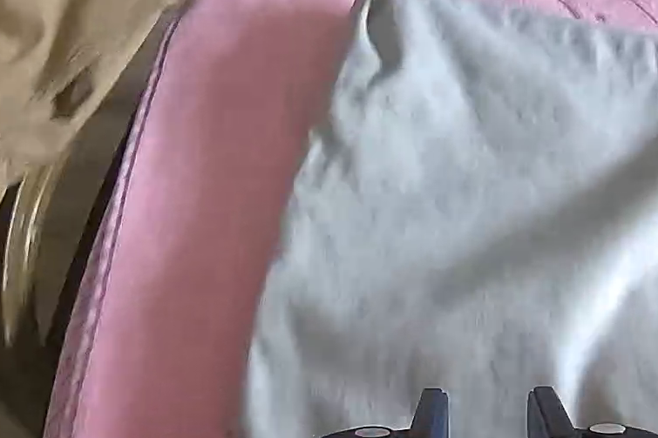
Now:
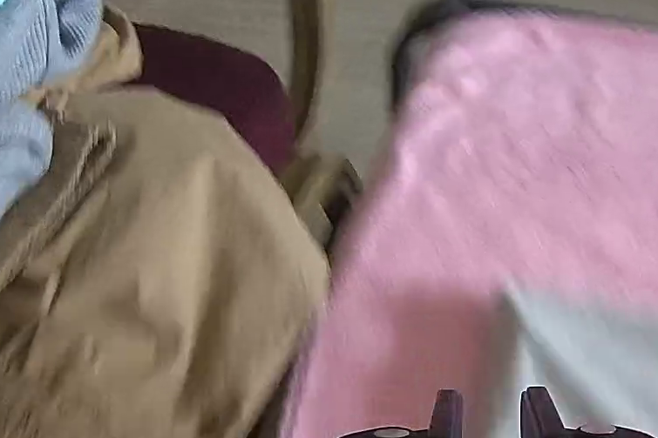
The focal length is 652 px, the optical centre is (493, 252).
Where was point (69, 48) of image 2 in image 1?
out of view
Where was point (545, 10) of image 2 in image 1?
out of view
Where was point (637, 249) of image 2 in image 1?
out of view
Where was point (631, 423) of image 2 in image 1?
[470, 89]
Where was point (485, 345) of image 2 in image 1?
[328, 37]
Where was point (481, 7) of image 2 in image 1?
out of view
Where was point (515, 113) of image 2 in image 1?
out of view
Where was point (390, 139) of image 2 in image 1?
out of view
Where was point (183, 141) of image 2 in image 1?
out of view
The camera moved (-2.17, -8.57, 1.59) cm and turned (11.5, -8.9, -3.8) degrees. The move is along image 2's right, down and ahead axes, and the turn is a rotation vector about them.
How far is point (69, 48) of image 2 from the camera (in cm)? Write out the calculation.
Match in image 1: out of view, so can't triangulate
Depth by eye ≈ 27.1 cm
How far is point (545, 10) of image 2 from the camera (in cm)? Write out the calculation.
Match in image 1: out of view, so can't triangulate
Depth by eye ≈ 50.4 cm
